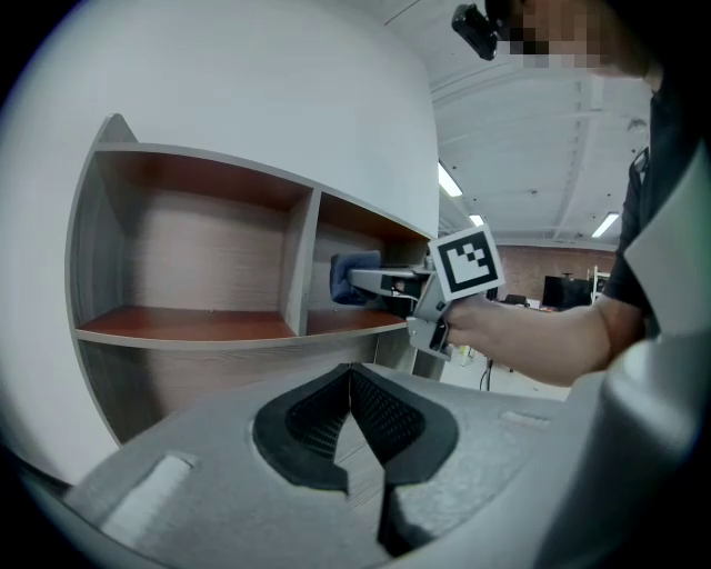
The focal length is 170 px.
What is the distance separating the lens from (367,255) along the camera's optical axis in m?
0.247

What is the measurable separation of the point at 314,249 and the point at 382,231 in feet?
0.553

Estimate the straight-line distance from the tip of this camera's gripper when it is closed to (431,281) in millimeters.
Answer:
109

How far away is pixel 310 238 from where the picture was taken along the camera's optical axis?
0.216 meters

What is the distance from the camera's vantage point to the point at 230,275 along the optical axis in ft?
0.865

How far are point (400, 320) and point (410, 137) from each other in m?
0.717

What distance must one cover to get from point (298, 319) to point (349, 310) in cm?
21.4

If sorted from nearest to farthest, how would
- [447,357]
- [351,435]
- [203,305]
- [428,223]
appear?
[447,357]
[203,305]
[351,435]
[428,223]

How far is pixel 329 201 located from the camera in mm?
252

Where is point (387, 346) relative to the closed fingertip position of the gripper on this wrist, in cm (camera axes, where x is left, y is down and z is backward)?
(-9.2, 14.3, -37.3)

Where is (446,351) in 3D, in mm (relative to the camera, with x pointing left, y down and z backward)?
(-122, 94, -198)

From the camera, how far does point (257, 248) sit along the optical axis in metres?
0.289

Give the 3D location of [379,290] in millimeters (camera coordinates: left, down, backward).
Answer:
(-33, 12, -215)

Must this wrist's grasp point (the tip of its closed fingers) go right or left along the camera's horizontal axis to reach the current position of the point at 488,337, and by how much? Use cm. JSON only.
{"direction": "right", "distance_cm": 15.4}

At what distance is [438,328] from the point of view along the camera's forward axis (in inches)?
7.72

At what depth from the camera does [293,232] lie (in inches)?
10.27

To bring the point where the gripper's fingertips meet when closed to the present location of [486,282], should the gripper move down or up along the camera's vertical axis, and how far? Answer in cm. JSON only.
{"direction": "up", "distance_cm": 5.2}

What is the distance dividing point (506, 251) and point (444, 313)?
5.603 metres

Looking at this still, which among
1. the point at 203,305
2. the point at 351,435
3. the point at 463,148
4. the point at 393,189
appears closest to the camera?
the point at 203,305

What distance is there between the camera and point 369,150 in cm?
42.6

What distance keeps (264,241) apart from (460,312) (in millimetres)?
337

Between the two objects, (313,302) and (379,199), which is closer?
(313,302)

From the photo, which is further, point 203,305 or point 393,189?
point 393,189

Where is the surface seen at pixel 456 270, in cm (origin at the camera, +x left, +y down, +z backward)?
(-10.3, -1.1, -15.5)

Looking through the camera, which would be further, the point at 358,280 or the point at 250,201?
the point at 250,201

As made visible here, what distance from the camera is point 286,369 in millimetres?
345

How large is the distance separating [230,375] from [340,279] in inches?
11.92
